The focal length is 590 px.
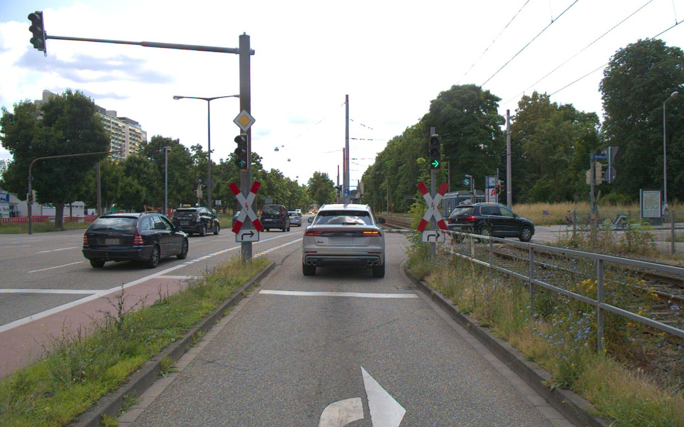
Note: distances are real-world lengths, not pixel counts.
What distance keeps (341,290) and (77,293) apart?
16.3 feet

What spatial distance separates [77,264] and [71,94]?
40811mm

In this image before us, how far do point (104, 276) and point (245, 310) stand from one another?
6.35 meters

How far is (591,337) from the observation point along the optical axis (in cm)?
566

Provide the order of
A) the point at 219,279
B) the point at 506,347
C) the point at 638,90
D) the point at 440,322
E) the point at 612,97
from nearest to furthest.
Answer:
the point at 506,347 → the point at 440,322 → the point at 219,279 → the point at 638,90 → the point at 612,97

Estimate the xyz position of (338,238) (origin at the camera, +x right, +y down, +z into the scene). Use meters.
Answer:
(-0.07, 0.54, 13.46)

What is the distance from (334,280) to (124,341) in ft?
26.1

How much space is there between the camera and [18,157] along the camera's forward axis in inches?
1973

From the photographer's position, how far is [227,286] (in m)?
9.51

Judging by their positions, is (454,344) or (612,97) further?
(612,97)

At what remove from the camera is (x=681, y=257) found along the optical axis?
53.5ft

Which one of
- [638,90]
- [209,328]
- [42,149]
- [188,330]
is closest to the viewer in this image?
[188,330]

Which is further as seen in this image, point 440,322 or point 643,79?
point 643,79

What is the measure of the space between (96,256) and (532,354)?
11.8 m

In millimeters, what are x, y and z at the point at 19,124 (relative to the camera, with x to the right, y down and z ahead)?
(-27238, -7163, 50354)

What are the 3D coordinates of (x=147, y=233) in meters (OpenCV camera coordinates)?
(-5.06, 0.50, 15.48)

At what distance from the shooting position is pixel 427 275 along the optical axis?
12623mm

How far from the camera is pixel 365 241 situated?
13397 millimetres

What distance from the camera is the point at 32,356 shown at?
5154mm

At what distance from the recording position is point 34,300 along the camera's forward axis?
33.9 feet

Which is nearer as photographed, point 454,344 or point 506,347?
point 506,347

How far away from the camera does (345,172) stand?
1978 inches

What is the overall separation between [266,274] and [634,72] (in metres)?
60.9
